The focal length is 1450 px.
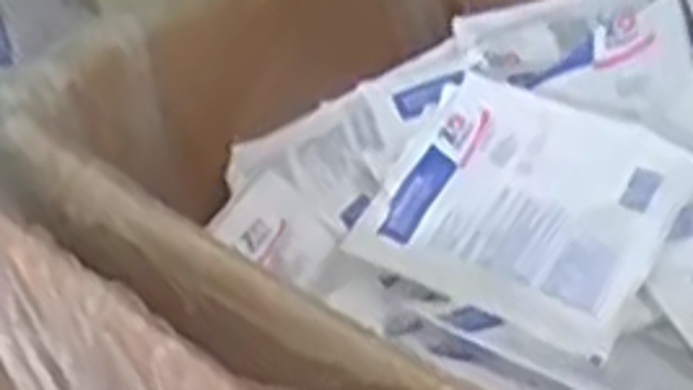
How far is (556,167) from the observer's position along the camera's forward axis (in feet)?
2.695

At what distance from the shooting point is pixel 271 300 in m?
0.777

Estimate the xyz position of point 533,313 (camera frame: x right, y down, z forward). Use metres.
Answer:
(0.100, 0.063, 0.775)

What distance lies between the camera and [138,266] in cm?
83.3

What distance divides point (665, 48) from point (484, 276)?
0.564 ft

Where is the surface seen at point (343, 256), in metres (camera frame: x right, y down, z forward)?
(-0.001, 0.036, 0.874)

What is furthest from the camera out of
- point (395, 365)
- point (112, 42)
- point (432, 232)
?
point (112, 42)

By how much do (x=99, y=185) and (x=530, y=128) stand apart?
254 mm

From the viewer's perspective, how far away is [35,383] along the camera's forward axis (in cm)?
84.5

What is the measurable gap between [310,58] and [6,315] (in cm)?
37.3

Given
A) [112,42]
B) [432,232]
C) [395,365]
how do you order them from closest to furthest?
[395,365] → [432,232] → [112,42]

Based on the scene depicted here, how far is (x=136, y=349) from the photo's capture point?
29.97 inches

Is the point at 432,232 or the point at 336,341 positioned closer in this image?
the point at 336,341

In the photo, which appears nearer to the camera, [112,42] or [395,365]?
[395,365]

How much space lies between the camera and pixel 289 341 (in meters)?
0.761

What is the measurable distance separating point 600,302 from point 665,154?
9.1 centimetres

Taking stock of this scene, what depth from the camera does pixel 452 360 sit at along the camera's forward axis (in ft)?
2.470

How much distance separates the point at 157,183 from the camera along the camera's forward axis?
3.398ft

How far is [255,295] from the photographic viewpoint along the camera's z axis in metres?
0.783

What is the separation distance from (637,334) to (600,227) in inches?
2.47

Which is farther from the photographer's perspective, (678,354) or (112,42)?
(112,42)

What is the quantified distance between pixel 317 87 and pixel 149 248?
0.344m

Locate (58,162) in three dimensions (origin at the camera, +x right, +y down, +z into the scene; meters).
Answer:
(-0.173, -0.020, 0.890)
